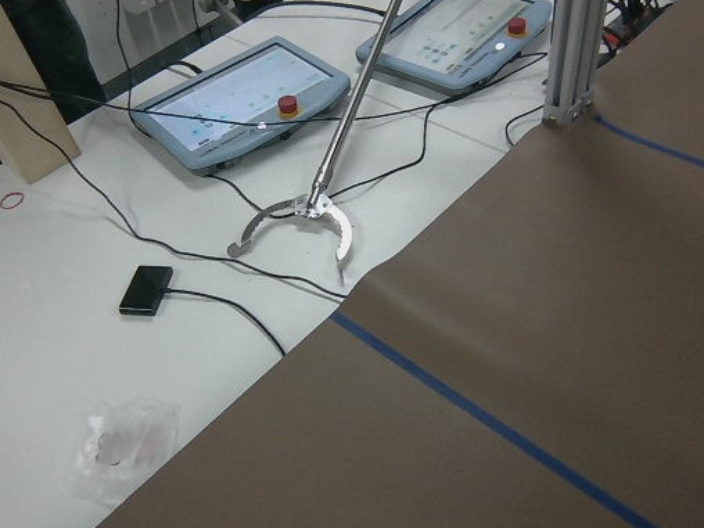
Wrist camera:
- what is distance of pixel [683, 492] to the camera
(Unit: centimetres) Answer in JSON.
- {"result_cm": 46.3}
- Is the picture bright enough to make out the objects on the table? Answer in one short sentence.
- Yes, the scene is lit well enough to make out the objects clearly.
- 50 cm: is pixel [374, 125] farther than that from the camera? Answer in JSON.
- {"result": true}
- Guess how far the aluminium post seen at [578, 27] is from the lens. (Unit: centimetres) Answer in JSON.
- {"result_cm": 66.8}
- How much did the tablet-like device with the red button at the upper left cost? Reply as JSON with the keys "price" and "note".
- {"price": null, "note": "The photo can't show what the device cost, so I can't tell."}
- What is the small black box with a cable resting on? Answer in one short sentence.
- It is resting on the white tabletop.
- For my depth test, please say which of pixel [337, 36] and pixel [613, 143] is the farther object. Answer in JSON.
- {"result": "pixel [337, 36]"}
